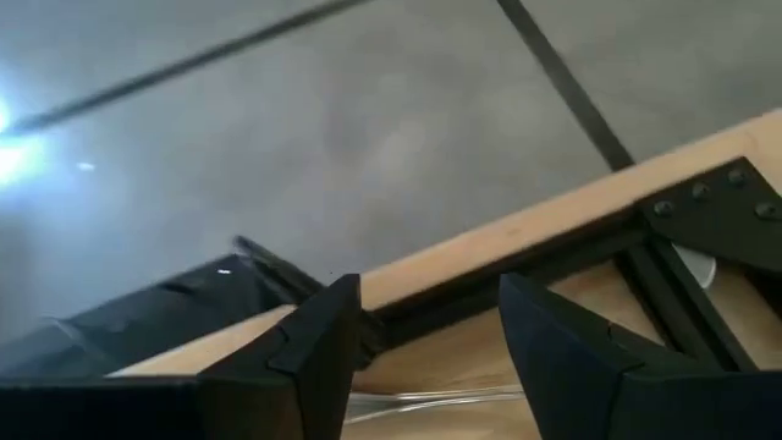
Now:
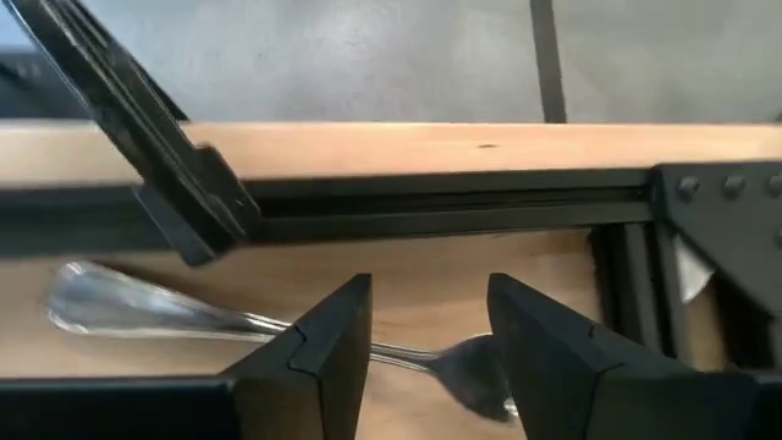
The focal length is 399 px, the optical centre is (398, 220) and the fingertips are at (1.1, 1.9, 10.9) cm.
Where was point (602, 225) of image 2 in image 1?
[613, 255]
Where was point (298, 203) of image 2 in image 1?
[407, 314]
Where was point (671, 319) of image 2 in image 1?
[699, 310]
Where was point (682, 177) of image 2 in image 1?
[654, 204]
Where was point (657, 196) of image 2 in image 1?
[646, 221]
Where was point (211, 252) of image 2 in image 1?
[372, 357]
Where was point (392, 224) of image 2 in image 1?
[469, 307]
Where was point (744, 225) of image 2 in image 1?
[724, 218]
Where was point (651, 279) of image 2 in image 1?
[668, 282]
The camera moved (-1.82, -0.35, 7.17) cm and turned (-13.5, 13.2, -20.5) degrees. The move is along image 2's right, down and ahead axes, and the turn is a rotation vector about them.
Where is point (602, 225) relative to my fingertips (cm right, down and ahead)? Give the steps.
Match in image 1: (613, 255)
Lens distortion: small
Without the rotation = (613, 255) rotated by (13.5, -13.2, 20.5) degrees = (499, 214)
Disparity in x = 499 − 602 = -103 px
Pixels from centre = 499 − 398 = 101 px
Depth = (focal length × move right − pixels from centre × move ahead) / disparity = (399 × (-1.82) − 101 × 7.17) / (-103) = (-726.18 − 724.17) / (-103) = -1450.35 / (-103) = 14.1 cm
Right of the camera = (x − centre x) × depth / focal length = (602 − 398) × 14.1 / 399 = 7.2 cm
Down from the camera = (y − centre y) × depth / focal length = (225 − 220) × 14.1 / 399 = 0.2 cm
From the fingertips = (right, down, depth) − fingertips = (7.2, 0.2, 14.1) − (1.1, 1.9, 10.9) = (6.1, -1.7, 3.2) cm
Is that point where the fingertips would close? no
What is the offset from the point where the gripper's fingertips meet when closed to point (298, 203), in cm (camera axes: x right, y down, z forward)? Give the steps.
Match in image 1: (407, 314)
Lens distortion: small
Without the rotation = (407, 314) rotated by (13.5, -13.2, 20.5) degrees = (299, 202)
Disparity in x = 299 − 298 = 1 px, too small to triangulate
Estimated depth ≈ 12.2 cm
Right of the camera = (x − centre x) × depth / focal length = (298 − 398) × 12.2 / 399 = -3.1 cm
Down from the camera = (y − centre y) × depth / focal length = (203 − 220) × 12.2 / 399 = -0.5 cm
From the fingertips = (right, down, depth) − fingertips = (-3.1, -0.5, 12.2) − (1.1, 1.9, 10.9) = (-4.2, -2.4, 1.3) cm
Is that point where the fingertips would close? no
